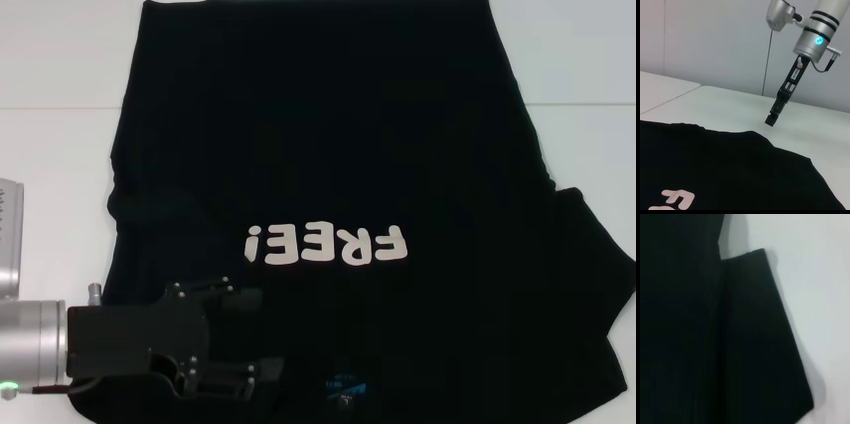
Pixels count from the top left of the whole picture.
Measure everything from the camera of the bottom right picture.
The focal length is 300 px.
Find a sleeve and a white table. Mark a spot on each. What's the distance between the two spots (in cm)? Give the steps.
Sleeve: pixel (765, 344), depth ≈ 24.2 cm
White table: pixel (840, 285), depth ≈ 24.2 cm
Offset across the image ≈ 7.7 cm
Depth offset = 24.2 − 24.2 = 0.0 cm
Total distance = √(offset across the image² + depth offset²) = √(7.7² + 0.0²) = 7.7 cm
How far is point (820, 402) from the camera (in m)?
0.221
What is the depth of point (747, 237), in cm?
27.7
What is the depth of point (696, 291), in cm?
27.2
